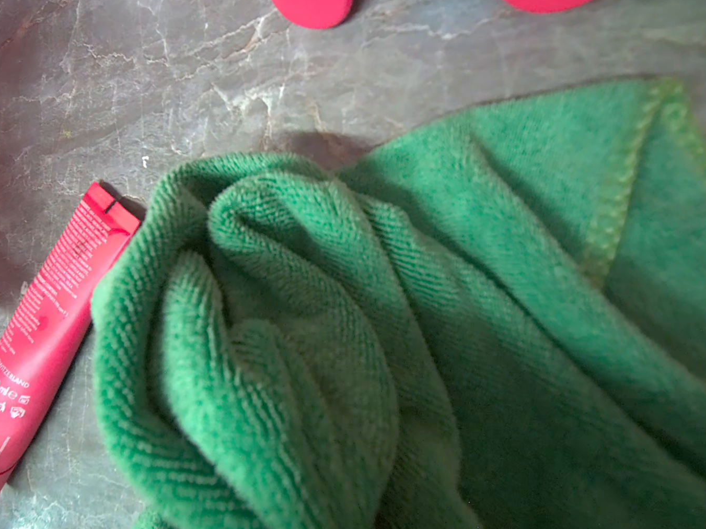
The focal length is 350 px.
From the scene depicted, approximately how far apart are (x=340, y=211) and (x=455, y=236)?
32 millimetres

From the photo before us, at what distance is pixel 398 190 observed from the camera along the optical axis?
0.342 feet

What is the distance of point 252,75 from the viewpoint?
137mm

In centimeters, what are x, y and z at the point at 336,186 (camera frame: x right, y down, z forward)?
(-0.5, -1.9, 8.9)

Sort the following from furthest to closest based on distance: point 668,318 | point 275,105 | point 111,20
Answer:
point 111,20
point 275,105
point 668,318

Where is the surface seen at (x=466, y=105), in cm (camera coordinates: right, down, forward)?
(3.4, -4.5, 10.9)

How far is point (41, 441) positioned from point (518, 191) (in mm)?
228

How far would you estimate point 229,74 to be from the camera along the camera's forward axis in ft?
0.46

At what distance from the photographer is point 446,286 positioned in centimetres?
9.0

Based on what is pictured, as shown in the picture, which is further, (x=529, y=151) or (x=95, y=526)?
(x=95, y=526)

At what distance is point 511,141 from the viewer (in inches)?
3.83

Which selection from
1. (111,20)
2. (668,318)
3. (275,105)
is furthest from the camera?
(111,20)

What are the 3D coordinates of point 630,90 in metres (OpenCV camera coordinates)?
(0.065, -0.039, 0.090)

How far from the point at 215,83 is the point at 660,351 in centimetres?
16.4

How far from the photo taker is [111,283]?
2.53 inches

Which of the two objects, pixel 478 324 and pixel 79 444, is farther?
pixel 79 444

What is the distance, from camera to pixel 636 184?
89 millimetres

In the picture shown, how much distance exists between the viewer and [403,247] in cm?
9.1

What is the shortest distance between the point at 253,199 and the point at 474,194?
57mm

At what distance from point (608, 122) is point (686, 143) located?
16mm

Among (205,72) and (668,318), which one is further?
(205,72)

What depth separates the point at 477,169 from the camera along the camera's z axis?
0.10 meters

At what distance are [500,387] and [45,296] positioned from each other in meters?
0.18
